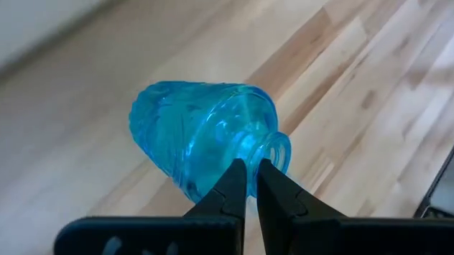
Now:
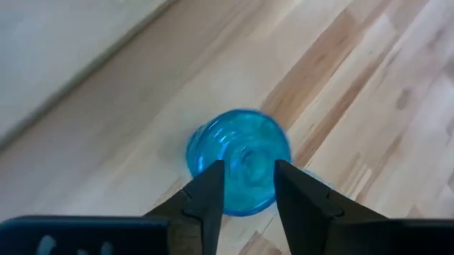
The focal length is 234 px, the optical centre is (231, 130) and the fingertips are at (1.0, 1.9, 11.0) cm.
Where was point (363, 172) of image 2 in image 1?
[325, 165]
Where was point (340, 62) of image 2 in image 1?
[313, 58]
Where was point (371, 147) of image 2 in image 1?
[335, 143]
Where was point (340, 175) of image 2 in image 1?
[304, 167]
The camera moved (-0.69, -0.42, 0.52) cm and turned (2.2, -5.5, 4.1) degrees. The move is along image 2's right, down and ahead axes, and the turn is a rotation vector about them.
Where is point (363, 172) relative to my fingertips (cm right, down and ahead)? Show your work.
Match in image 1: (325, 165)
Lens distortion: small
With the camera's turn undone = (325, 165) rotated by (-2.2, 5.5, -4.1) degrees = (356, 168)
Shift in x = 356 - 363 = -7 px, too small to triangulate
Estimated depth ~ 29.5 cm
Right of the camera ~ 16.8 cm
Down from the camera ~ 5.3 cm
From the fingertips = (right, down, depth) - fingertips = (16.8, 5.3, 29.5) - (1.0, 1.9, 11.0) = (15.8, 3.4, 18.5) cm
Between the fingers? no
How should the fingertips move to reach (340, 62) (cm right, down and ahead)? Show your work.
Match in image 1: (313, 58)
Lens distortion: small
With the camera's turn undone = (313, 58) rotated by (-2.2, 5.5, -4.1) degrees = (333, 59)
Shift in x = 333 - 340 = -7 px, too small to triangulate
Estimated depth ~ 28.0 cm
Right of the camera ~ 13.2 cm
Down from the camera ~ -8.3 cm
From the fingertips = (right, down, depth) - fingertips = (13.2, -8.3, 28.0) - (1.0, 1.9, 11.0) = (12.2, -10.2, 17.0) cm
Between the fingers? no
